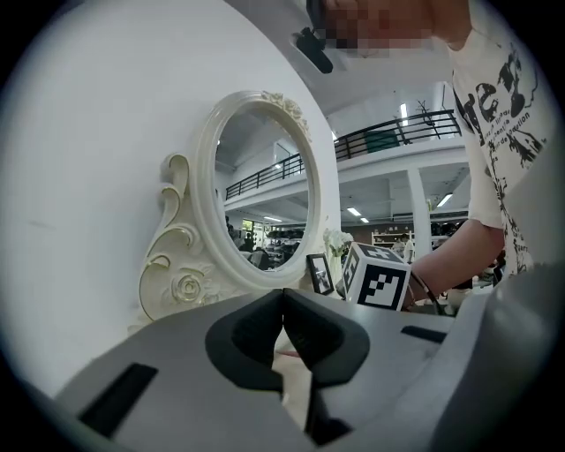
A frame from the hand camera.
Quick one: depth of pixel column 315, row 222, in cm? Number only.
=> 61.9
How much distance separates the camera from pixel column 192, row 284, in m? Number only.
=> 0.202
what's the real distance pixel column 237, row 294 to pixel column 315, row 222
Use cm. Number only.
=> 46.2
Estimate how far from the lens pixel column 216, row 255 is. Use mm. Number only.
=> 246
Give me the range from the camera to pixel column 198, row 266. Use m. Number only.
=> 0.227
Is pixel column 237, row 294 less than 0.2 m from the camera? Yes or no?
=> No.
